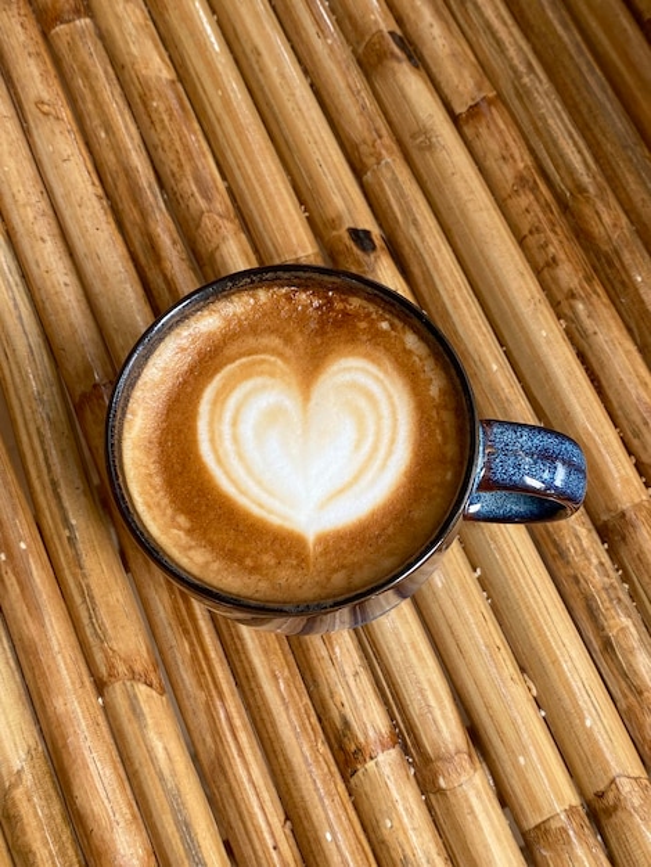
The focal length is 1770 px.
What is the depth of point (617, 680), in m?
0.50
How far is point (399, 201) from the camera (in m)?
0.52
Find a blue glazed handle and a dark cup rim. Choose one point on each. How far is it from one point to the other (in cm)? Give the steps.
Blue glazed handle: at (525, 474), depth ≈ 44.7 cm
Dark cup rim: at (186, 312), depth ≈ 46.6 cm
Gap across the image ≈ 9.7 cm
Depth gap = 46.6 - 44.7 = 1.9 cm
Straight-line distance = √(gap across the image² + depth gap²) = √(9.7² + 1.9²) = 9.9 cm
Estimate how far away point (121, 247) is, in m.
0.52
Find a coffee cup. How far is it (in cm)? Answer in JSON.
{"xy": [315, 449], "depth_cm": 46.2}
